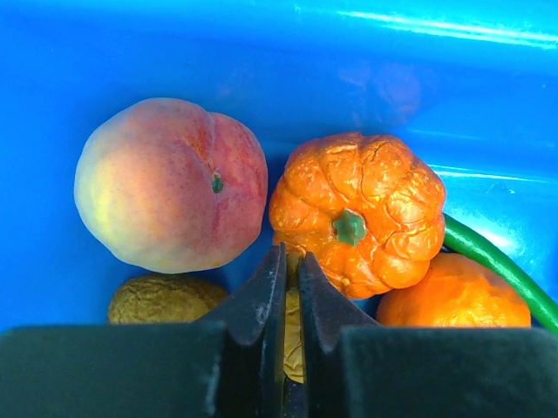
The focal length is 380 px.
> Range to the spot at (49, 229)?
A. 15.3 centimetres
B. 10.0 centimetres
A
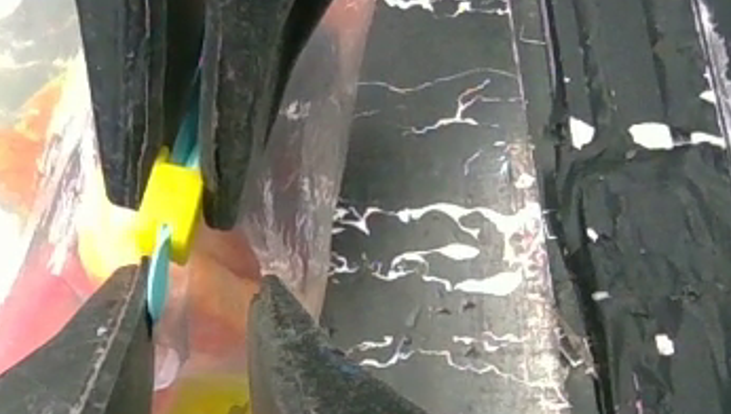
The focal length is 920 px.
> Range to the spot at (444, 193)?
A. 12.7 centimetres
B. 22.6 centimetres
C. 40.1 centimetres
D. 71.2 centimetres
C
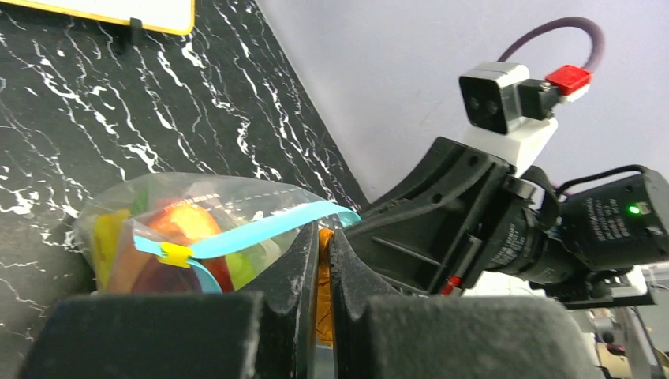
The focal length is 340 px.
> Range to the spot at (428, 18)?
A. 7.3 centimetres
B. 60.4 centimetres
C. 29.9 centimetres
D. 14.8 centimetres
B
